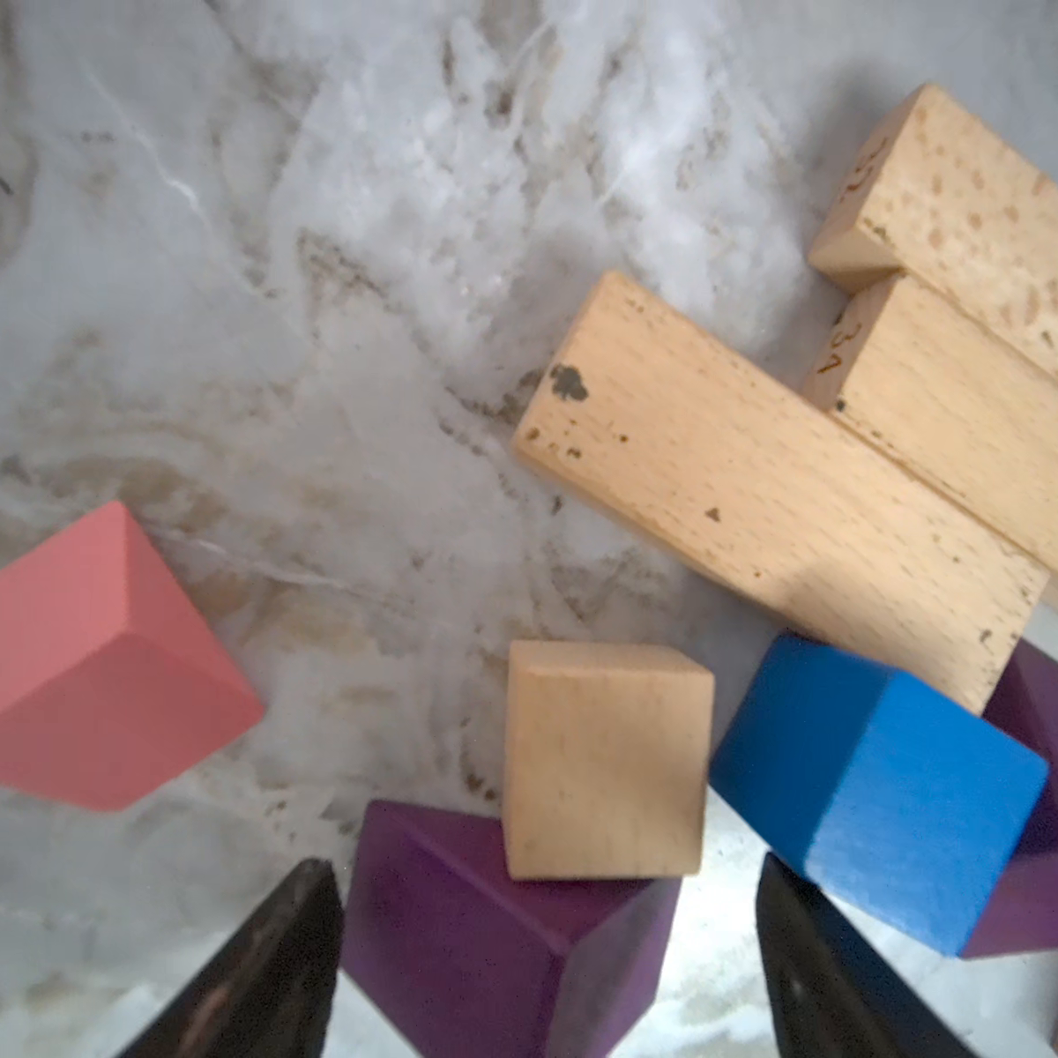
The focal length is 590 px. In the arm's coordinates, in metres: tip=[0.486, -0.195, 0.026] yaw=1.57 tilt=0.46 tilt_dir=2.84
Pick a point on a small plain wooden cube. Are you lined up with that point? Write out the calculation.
Small plain wooden cube: at (608, 707)
Spot straight below the gripper: (550, 882)
Error right in the picture ≈ 0.007 m
Error up in the picture ≈ 0.029 m
Picture right, in the arm's axes = (cos(yaw), sin(yaw)) = (cos(1.57), sin(1.57)) = (0.001, 1.000)
Picture up, in the arm's axes = (-sin(yaw), cos(yaw)) = (-1.000, 0.001)
Move = error right · picture right + error up · picture up = 0.007 · (0.001, 1.000) + 0.029 · (-1.000, 0.001) = (-0.029, 0.007) m
Goal = tip + move = (0.486, -0.195) + (-0.029, 0.007) = (0.457, -0.188) m
Distance to move = √((-0.029)² + 0.007²) = 0.030 m
Lined up (within 0.02 m)? 0.030 ≥ 0.02, so no
